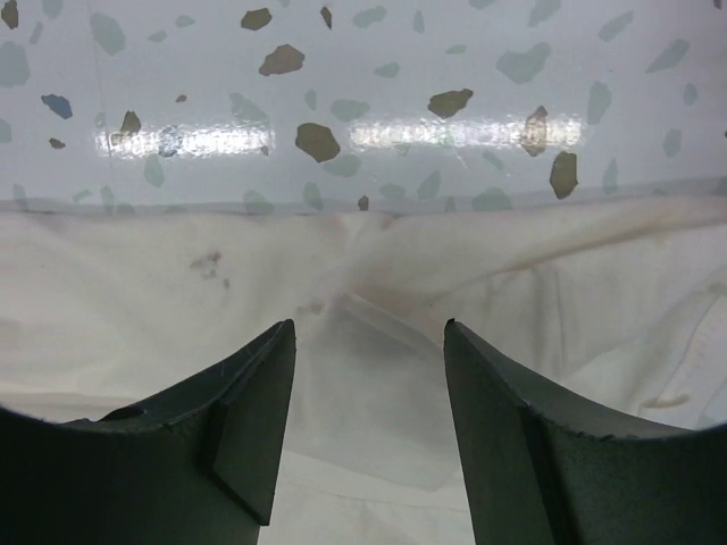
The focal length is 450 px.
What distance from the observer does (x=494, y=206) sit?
0.674ft

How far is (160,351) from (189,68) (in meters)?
0.14

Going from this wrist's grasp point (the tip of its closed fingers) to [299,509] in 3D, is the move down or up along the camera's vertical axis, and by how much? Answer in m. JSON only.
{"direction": "down", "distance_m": 0.113}

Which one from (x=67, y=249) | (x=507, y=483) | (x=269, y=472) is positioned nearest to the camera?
(x=507, y=483)

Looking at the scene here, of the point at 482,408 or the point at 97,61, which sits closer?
the point at 482,408

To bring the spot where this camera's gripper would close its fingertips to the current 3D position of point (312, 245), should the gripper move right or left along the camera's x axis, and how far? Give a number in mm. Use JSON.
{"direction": "left", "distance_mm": 25}

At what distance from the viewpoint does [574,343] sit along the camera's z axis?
17.2cm

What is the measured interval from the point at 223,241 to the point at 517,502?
0.17 metres

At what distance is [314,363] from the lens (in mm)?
205

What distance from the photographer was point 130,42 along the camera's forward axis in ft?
0.66

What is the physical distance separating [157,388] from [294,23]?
0.646 ft

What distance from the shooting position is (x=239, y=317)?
210mm

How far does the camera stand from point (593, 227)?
0.650 ft

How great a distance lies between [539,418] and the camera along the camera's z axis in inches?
2.78

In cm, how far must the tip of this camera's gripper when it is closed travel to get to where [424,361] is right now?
6.1

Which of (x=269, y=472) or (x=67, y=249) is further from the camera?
(x=67, y=249)

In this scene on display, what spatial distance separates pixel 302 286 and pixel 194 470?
0.459 feet

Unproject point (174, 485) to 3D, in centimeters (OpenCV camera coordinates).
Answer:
(-2.7, 2.8, 6.1)

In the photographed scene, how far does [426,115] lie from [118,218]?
15.2 cm

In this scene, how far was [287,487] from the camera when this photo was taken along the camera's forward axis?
0.25 meters

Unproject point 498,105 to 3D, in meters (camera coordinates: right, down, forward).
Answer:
(0.055, -0.077, 0.195)

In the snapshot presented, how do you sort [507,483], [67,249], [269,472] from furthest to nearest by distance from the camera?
[67,249], [269,472], [507,483]

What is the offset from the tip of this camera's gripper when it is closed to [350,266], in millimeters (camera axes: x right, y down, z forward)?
(-9, -24, 52)

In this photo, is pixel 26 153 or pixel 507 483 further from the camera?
pixel 26 153

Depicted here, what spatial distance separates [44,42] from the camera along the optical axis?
20.5 centimetres

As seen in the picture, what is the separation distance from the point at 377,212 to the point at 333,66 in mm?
68

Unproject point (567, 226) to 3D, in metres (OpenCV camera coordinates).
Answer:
(0.086, -0.023, 0.196)
